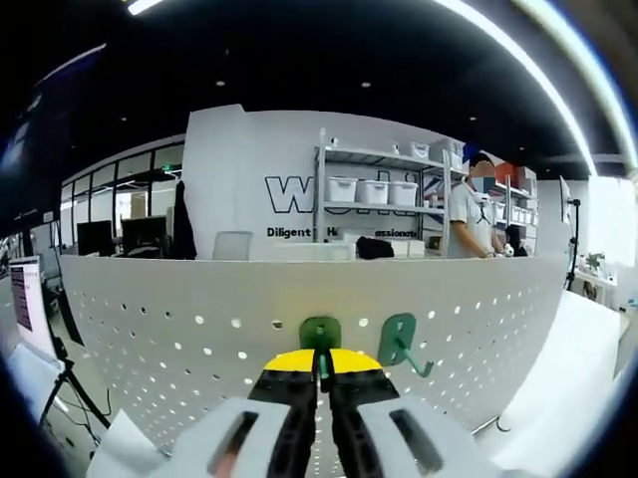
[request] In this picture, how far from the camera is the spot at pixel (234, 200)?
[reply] Depth: 2385mm.
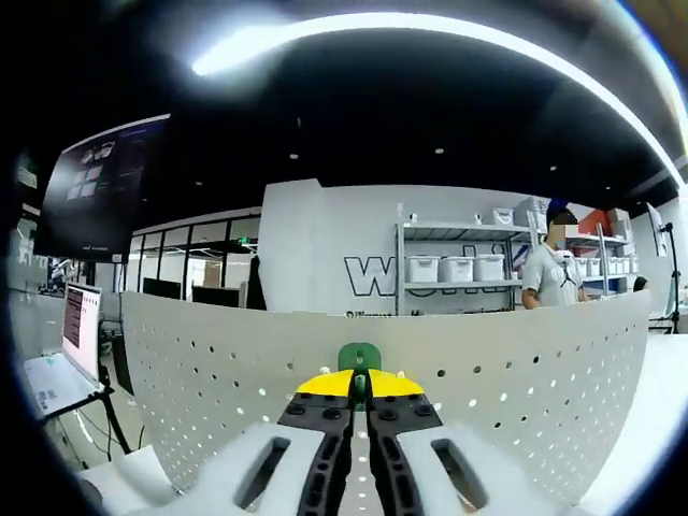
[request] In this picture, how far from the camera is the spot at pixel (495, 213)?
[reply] Depth: 2169mm.
